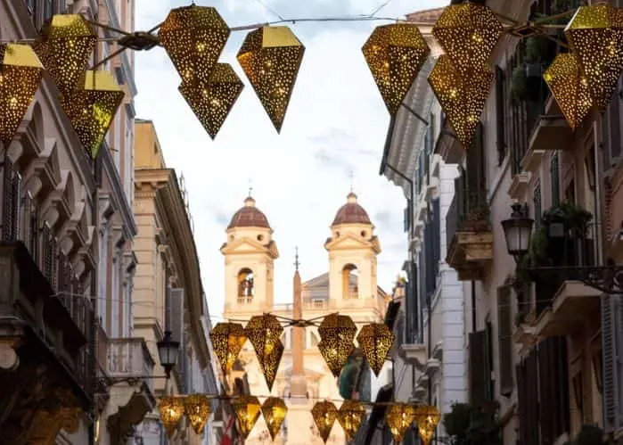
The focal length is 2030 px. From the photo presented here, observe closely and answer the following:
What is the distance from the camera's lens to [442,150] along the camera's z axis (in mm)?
38500

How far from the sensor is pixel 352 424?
36.4 m

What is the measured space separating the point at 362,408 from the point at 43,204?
10125 millimetres

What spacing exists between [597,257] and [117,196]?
18.1 meters

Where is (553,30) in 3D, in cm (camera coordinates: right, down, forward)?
(301, -238, 2519)

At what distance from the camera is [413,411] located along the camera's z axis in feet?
119

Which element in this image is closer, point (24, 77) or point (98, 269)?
point (24, 77)

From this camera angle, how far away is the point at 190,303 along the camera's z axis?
62937 mm

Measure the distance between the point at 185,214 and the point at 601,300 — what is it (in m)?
33.3

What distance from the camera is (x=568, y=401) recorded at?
25548 millimetres

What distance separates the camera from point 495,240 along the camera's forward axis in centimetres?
3300

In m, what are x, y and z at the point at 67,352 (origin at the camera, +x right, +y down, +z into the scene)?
(-2.87, 1.53, 23.80)

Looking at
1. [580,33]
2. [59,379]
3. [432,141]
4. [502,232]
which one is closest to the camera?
[580,33]

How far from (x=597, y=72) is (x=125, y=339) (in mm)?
22853

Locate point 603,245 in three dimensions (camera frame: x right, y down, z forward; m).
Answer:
(3.18, 0.25, 22.03)

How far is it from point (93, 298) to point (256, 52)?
17177 millimetres

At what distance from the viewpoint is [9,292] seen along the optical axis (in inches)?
755

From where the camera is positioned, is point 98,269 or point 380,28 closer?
point 380,28

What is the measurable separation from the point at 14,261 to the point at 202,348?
51.3m

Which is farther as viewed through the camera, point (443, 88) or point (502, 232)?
point (502, 232)

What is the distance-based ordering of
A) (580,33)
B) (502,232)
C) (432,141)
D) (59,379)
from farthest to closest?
(432,141)
(502,232)
(59,379)
(580,33)

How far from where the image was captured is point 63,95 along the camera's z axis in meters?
15.9

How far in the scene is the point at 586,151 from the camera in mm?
23329
